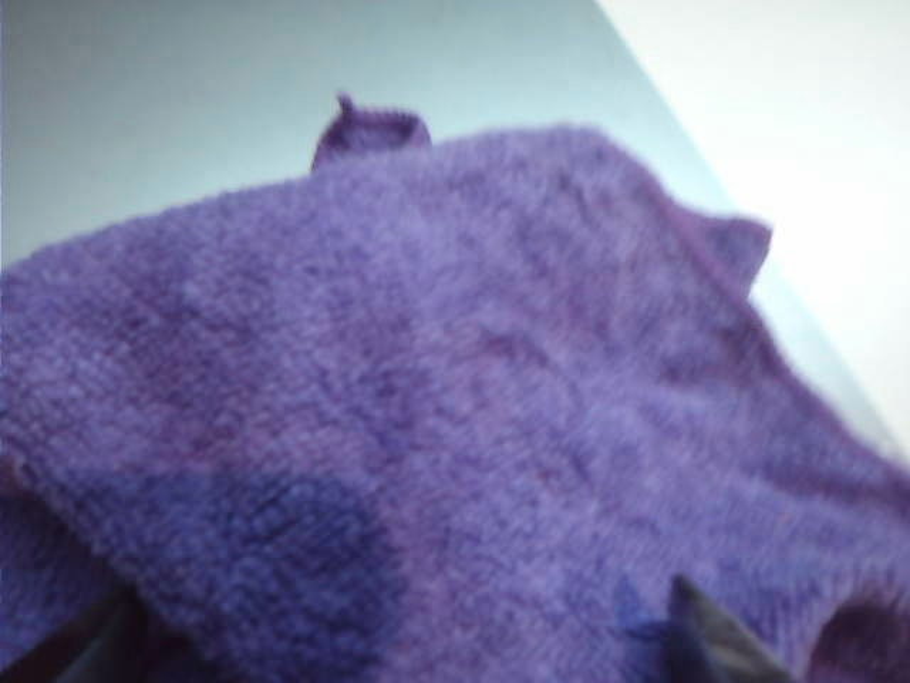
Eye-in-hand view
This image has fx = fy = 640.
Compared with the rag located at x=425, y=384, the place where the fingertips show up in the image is lower.
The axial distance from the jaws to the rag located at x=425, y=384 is 3.1 centimeters.
